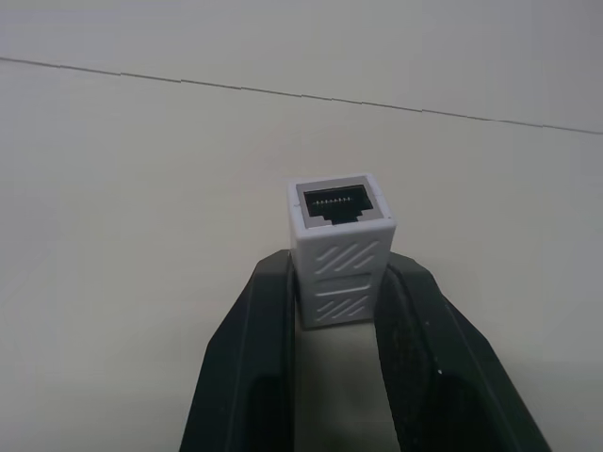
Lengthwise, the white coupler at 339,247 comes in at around 0.036 m.
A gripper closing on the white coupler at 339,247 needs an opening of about 0.021 m.
